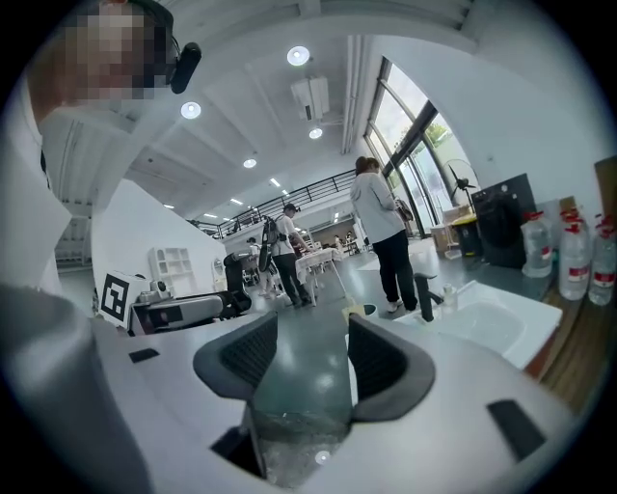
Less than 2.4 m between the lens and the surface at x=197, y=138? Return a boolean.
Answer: False
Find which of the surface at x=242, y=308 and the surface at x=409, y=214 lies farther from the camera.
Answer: The surface at x=409, y=214.
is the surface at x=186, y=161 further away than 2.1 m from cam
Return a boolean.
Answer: True
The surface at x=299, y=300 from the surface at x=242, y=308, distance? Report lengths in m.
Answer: Approximately 0.91 m.
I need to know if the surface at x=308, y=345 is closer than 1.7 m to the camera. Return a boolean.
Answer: True
